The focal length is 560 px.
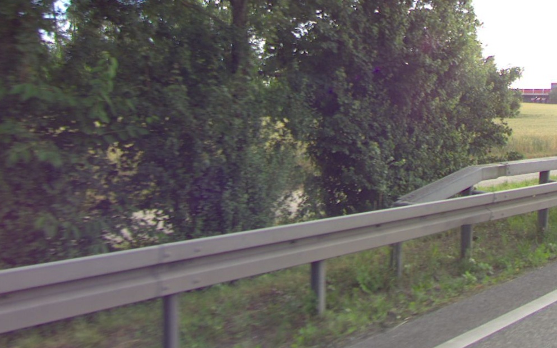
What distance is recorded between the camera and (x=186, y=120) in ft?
18.8

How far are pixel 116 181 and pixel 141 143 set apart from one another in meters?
0.44

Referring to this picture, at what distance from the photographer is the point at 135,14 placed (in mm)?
6349

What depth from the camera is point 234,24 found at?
6.47 m

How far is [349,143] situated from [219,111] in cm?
277

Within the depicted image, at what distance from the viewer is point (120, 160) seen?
610cm

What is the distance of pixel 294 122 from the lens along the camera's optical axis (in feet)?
23.2

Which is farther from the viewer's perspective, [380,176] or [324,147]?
[380,176]

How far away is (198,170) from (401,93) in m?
3.80

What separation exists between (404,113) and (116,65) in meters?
4.46

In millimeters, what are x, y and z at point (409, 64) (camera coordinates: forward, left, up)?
(8075, -1932, 1543)

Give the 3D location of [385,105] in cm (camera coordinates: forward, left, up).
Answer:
(804, -155, 96)

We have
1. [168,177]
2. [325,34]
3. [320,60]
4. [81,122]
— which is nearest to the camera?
[81,122]

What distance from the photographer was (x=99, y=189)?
5547mm

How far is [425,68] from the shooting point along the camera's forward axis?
26.4 ft

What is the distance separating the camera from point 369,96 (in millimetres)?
8415

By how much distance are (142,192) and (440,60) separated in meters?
4.52

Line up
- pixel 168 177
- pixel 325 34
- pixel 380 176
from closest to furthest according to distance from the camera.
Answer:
1. pixel 168 177
2. pixel 325 34
3. pixel 380 176

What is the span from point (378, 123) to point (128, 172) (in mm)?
3679

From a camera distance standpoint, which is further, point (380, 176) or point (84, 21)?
point (380, 176)

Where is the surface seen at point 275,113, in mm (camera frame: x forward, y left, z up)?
(7145, 33, 756)

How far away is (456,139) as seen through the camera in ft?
31.6

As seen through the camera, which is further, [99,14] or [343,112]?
[343,112]
